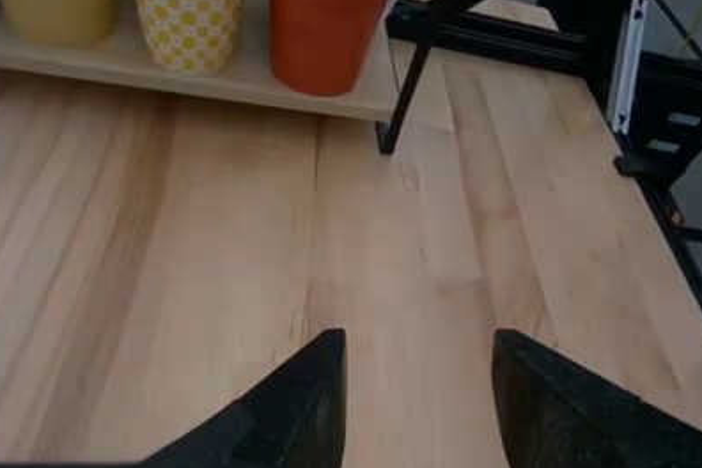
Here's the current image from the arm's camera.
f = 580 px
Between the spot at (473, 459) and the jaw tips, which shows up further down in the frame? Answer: the spot at (473, 459)
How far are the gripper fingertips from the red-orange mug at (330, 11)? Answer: 36.8 cm
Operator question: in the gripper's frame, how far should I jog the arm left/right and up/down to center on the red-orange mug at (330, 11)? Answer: 4.6 cm to the left; 8.4 cm up
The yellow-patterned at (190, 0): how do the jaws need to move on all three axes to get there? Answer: 14.5 cm to the left; 9.1 cm up; 34.8 cm forward
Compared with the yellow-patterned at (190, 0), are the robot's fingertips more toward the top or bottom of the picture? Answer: bottom
